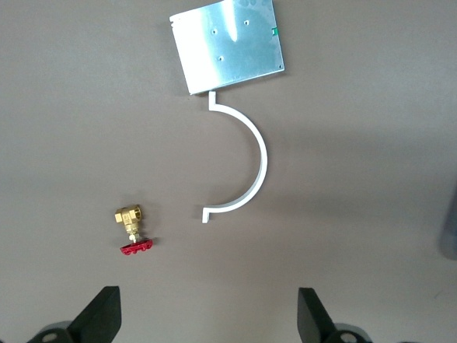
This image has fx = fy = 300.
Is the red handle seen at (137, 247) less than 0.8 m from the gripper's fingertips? Yes.
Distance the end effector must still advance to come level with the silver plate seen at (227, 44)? 24.5 cm.
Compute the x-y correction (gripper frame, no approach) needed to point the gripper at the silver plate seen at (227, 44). Right by 0.9 cm, up by 22.9 cm.
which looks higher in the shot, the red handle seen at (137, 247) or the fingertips The red handle seen at (137, 247).
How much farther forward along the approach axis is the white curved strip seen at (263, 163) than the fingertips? 28.8 cm.
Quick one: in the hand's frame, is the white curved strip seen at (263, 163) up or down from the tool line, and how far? Up by 7.6 cm.
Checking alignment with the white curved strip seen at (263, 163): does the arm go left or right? Right.
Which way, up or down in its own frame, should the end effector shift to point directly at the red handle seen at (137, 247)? Down.
